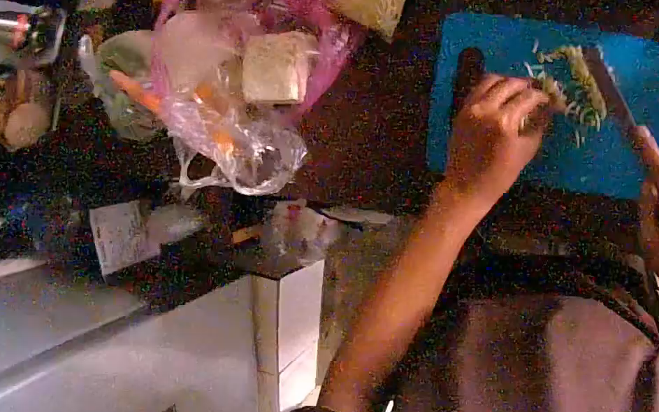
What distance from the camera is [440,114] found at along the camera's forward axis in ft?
1.468

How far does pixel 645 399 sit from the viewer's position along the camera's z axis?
0.232 metres

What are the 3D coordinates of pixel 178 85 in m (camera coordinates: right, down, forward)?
(-0.205, -0.151, 0.523)

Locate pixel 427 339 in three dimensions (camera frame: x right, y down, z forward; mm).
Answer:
(82, 116, 355)

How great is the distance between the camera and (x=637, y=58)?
1.210ft

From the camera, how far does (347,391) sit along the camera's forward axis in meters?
0.344

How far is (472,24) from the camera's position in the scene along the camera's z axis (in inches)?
16.93

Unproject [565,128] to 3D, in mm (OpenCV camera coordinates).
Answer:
(244, -86, 399)

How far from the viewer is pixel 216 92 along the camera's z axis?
51.5cm

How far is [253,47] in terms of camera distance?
498 millimetres

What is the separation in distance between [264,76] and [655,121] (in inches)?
17.96

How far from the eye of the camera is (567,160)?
39.9 cm

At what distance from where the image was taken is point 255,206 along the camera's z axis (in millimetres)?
1191
